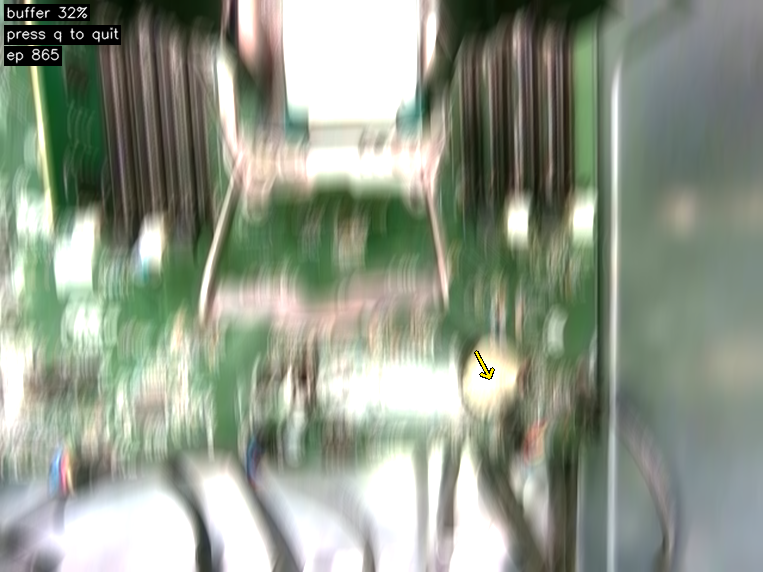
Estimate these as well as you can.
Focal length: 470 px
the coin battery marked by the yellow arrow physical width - 2 centimetres
